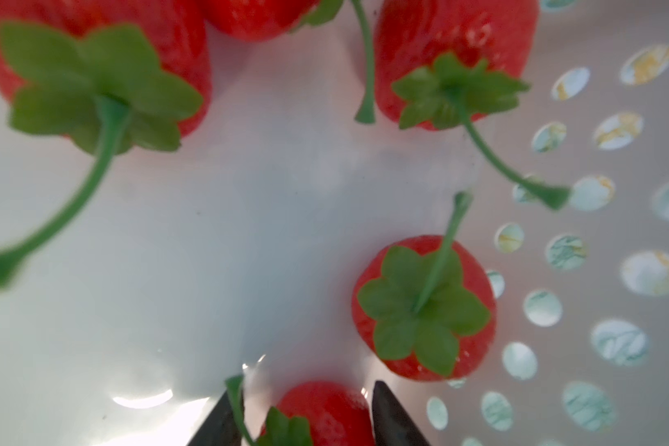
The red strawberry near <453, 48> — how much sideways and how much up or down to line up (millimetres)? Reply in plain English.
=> Along its own axes, the gripper should go toward the red strawberry near <453, 48> by 34 millimeters right and 96 millimeters up.
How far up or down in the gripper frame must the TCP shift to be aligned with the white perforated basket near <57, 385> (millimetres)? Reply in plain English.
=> On the wrist cam picture, the white perforated basket is away from where the fingers aim, vertically, by 15 millimeters up.
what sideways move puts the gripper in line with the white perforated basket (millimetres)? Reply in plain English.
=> Centering the tool tip on the white perforated basket calls for a sideways translation of 74 millimeters left.
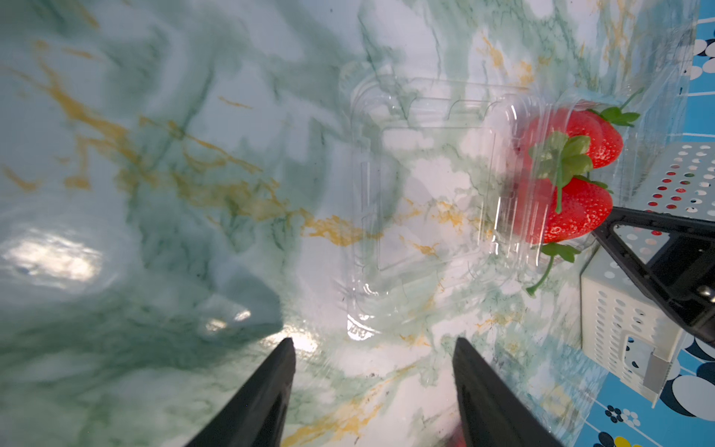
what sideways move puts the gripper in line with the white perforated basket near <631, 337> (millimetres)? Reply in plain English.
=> Centering the tool tip on the white perforated basket calls for a sideways translation of 301 millimeters right.
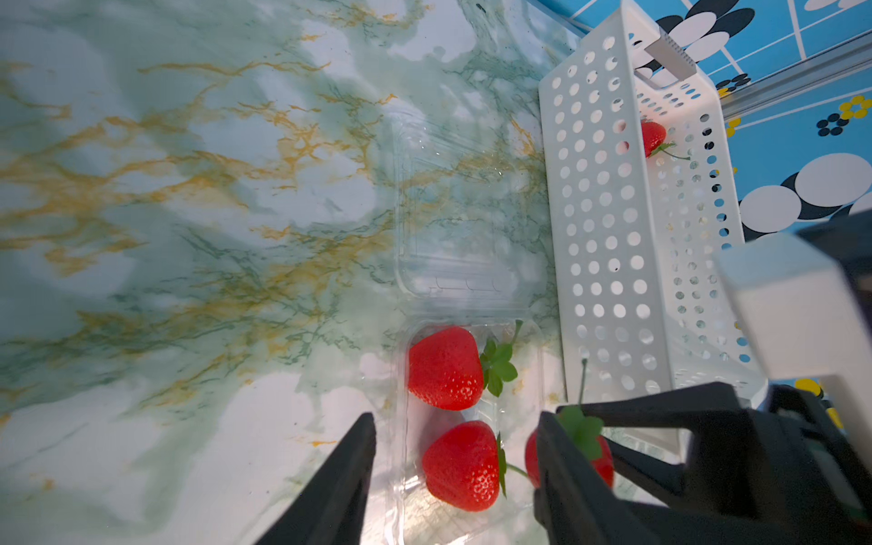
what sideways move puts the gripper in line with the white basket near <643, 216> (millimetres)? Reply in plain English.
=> Centering the tool tip on the white basket calls for a sideways translation of 125 millimeters right.
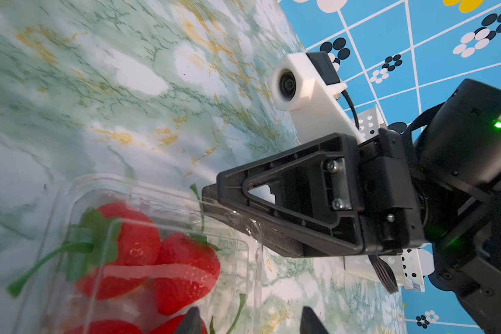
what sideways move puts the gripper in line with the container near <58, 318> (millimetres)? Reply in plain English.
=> Centering the tool tip on the container calls for a sideways translation of 86 millimeters left.
